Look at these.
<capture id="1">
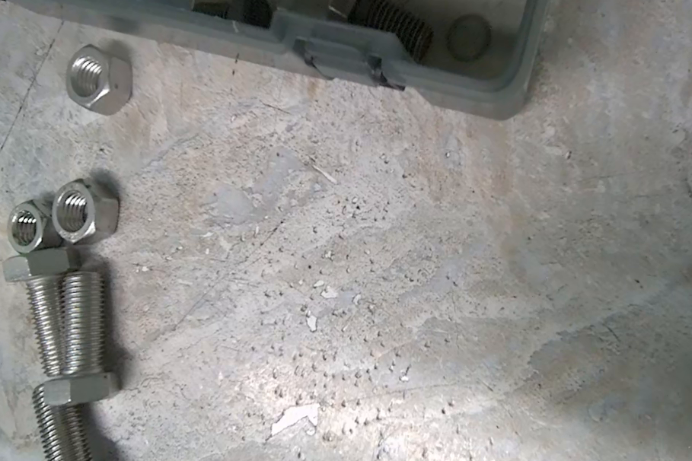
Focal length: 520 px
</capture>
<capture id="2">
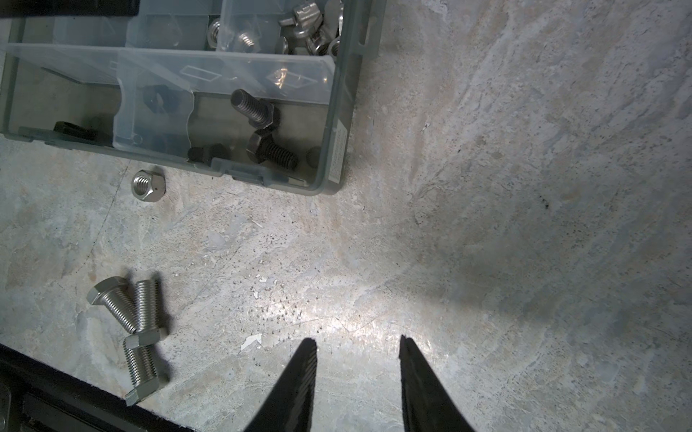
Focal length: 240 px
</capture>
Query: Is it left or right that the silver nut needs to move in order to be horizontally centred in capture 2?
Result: right
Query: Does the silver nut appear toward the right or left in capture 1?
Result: left
